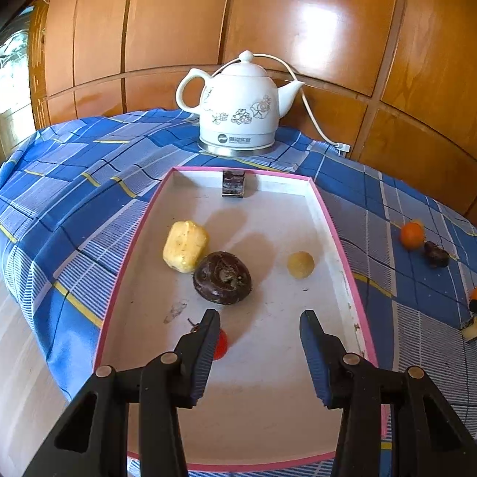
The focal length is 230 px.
[request] To grasp the small tan ball seen at (300, 264), what opening width is needed?
[reply] 2.5cm.
[request] Tell me how far into the scene the small dark box seen at (233, 184) sits, measured from the camera.
[reply] 25.4cm.
[request] depth from camera for the white electric kettle seen at (240, 108)
[reply] 30.8cm.
[request] How far is it from the pink-rimmed white tray seen at (338, 242) over to the yellow fruit seen at (185, 246)?
[reply] 14.1cm.
[request] Any idea how far the small tan ball seen at (300, 264) is from the small dark box seen at (233, 184)?
[reply] 12.7cm.
[request] Width across the dark round fruit seen at (222, 277), please.
[reply] 4.5cm.
[request] Please identify which of the pink-rimmed white tray seen at (338, 242) and the dark round fruit seen at (222, 277) is nearest the camera.
[reply] The dark round fruit.
